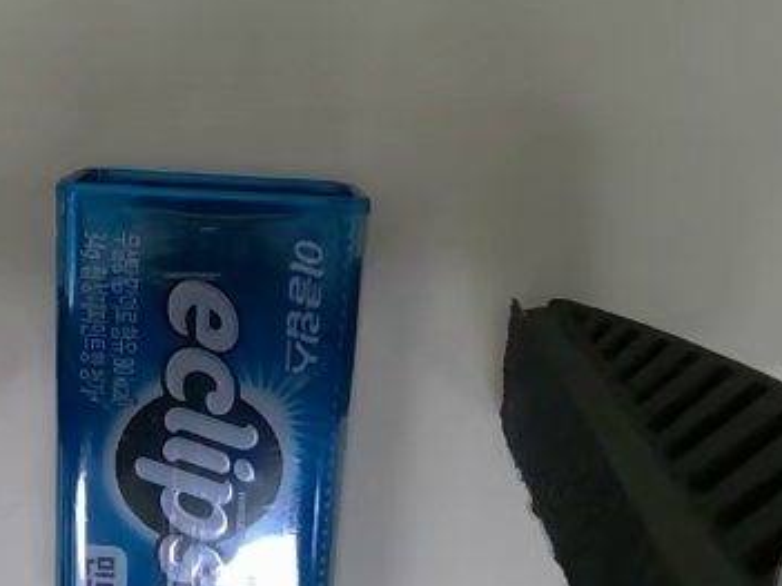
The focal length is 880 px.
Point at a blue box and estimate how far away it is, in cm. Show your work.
Position in the image: (208, 288)
Edge pixels: (59, 451), (337, 467)
Size in the image = √((337 - 59)² + (467 - 451)²) = 278 px
Physical size ≈ 3.6 cm
Distance from the camera = focal length × physical size / size in the image = 880 × 3.6 / 278 = 11.4 cm
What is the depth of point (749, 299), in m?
0.133
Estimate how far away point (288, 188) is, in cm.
11.4
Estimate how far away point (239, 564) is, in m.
0.117
